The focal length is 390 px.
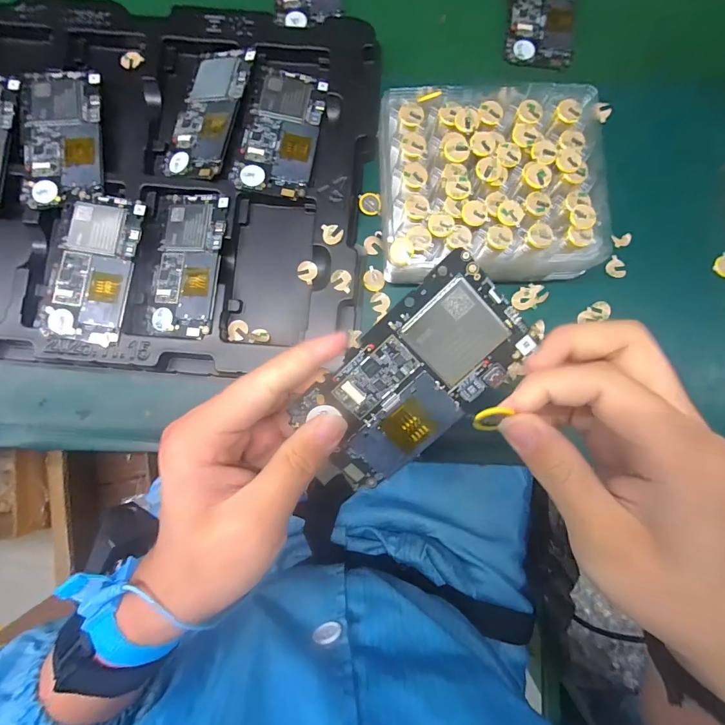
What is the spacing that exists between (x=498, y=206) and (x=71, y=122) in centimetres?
37.4

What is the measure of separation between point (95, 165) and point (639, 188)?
0.49 meters

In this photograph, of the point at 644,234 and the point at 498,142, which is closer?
the point at 498,142

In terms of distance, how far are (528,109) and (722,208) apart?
20.4cm

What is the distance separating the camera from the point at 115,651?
20.1 centimetres

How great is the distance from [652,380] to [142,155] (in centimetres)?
41.9

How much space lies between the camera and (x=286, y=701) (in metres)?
0.21

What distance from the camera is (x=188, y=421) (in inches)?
7.20

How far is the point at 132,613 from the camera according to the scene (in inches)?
7.84

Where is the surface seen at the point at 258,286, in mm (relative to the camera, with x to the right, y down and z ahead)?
(-92, -68, 345)

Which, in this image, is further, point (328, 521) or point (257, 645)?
point (328, 521)

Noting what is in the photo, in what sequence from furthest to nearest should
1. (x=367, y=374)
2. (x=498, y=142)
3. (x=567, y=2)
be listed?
(x=567, y=2), (x=498, y=142), (x=367, y=374)

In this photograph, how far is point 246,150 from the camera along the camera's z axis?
0.34 metres

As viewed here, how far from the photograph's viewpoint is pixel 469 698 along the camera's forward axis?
0.23 metres

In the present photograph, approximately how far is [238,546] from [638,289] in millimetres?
382

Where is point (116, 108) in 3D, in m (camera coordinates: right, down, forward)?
(-0.222, -0.230, 0.350)

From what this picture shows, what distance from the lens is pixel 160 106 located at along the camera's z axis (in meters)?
0.36

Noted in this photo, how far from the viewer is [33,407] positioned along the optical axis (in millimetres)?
344

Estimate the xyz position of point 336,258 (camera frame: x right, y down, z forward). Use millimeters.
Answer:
(-22, -89, 333)

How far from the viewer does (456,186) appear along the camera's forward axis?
30.0 cm

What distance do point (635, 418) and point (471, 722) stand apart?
0.19 meters

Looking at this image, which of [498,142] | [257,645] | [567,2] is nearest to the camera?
[257,645]

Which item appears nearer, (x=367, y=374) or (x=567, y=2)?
(x=367, y=374)
